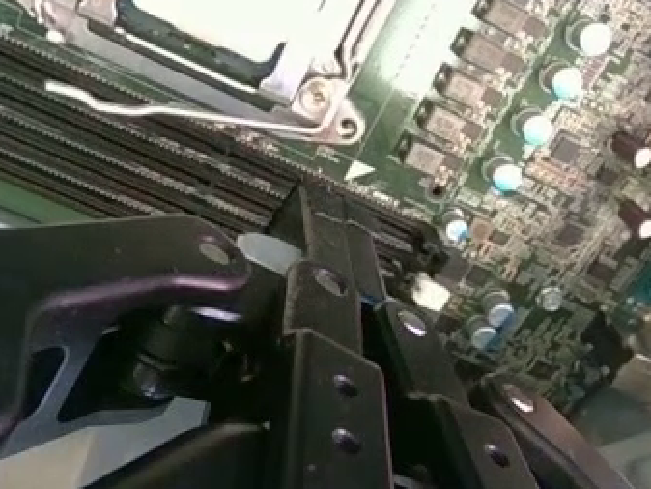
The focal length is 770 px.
If you stretched a string from the spot at pixel 507,354 straight to the spot at pixel 568,24, how long would it be? Answer: approx. 10.2 centimeters
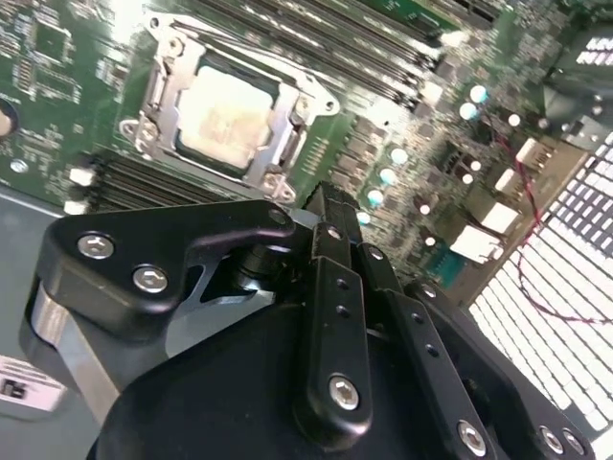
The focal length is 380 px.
If you stretched a string from the spot at pixel 480,168 straight to the spot at pixel 345,101, how long would it be? Answer: approx. 8.5 centimeters
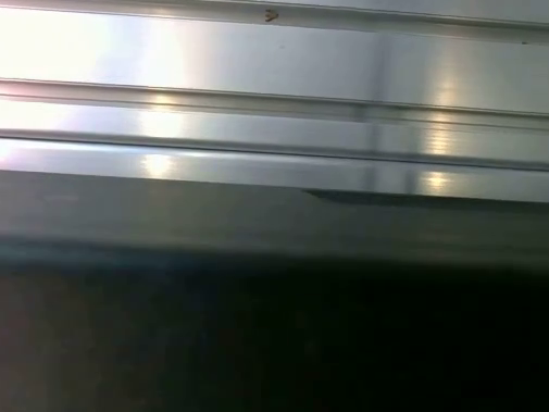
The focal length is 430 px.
If you stretched a string from the spot at pixel 506,166 straight to the spot at pixel 439,105, how long would it be? Answer: approx. 4.4 centimeters
